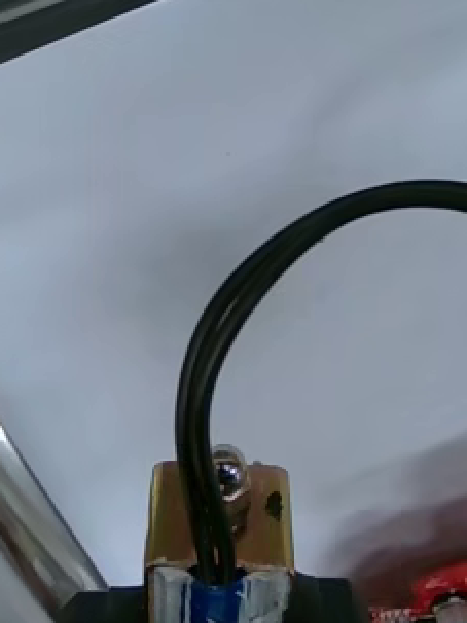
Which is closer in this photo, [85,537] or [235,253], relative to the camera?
[235,253]

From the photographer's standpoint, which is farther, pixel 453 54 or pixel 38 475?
pixel 38 475

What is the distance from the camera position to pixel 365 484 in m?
0.16

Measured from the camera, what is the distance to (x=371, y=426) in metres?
0.15

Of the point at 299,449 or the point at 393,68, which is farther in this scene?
the point at 299,449

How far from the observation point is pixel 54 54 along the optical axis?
100mm

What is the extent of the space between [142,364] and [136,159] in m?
0.04

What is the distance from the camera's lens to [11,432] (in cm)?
13.6

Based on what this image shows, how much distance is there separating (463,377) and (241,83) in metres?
0.07

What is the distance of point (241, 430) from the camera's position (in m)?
0.15

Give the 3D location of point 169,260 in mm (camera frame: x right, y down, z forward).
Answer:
(-10, -8, 122)

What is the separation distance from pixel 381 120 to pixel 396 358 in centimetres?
4.5

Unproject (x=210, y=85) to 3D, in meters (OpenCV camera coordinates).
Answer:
(-0.003, -0.031, 0.107)

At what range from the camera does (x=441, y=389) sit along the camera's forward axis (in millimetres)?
148

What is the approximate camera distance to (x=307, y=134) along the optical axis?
4.47 inches

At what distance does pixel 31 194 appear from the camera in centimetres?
11.1

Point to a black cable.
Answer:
(358, 206)

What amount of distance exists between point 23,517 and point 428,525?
0.265ft
